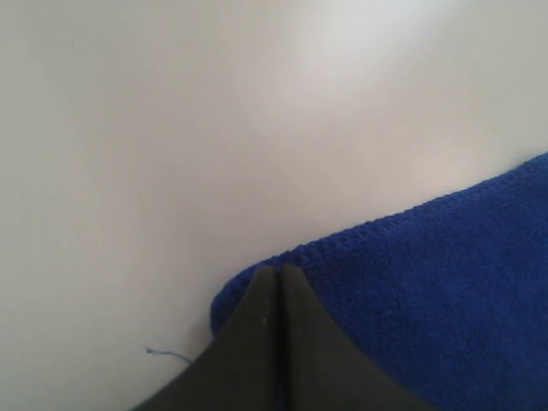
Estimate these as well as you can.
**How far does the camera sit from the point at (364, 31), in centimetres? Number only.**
20.1

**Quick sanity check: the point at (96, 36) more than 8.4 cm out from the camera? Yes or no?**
Yes

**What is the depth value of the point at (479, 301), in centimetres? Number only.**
13.9

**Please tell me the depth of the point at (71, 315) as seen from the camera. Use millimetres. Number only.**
120

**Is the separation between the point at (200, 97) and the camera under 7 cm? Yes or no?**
No

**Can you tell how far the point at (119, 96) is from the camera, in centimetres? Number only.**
15.0

